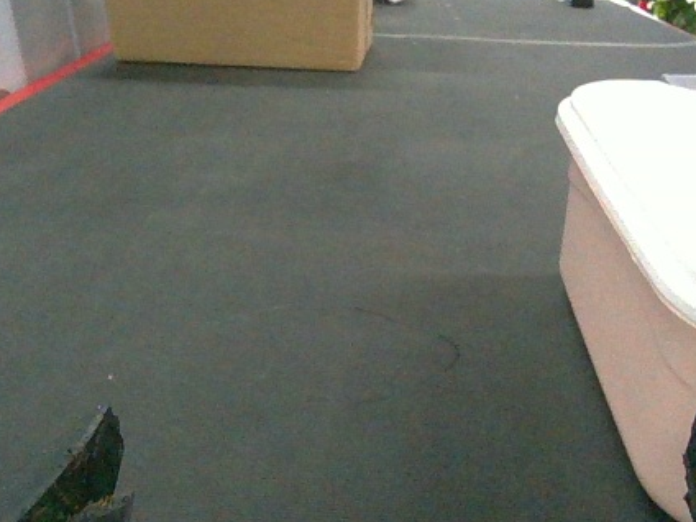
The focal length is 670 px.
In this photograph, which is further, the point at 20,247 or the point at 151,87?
the point at 151,87

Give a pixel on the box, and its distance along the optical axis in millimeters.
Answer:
(663, 353), 313 millimeters

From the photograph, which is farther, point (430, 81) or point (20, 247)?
point (430, 81)

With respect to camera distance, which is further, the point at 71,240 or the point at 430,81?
the point at 430,81

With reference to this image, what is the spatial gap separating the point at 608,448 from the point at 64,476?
0.37 meters

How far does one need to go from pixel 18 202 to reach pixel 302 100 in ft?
1.54

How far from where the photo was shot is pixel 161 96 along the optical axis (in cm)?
104.8

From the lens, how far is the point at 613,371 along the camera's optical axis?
398 mm

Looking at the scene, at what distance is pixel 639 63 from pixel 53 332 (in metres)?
1.20

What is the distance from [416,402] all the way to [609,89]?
0.27 m

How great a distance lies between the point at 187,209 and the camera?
68.9 cm

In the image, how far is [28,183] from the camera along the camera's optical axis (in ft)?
2.46

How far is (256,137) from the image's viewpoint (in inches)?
34.76

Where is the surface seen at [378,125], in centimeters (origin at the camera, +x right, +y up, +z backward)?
(4.1, 18.9, -93.0)

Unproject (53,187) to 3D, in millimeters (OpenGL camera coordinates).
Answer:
(-327, 81, -735)

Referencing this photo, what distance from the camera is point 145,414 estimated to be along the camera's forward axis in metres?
0.42

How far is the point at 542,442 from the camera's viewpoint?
39.8 cm

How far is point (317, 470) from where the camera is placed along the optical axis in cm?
37.9
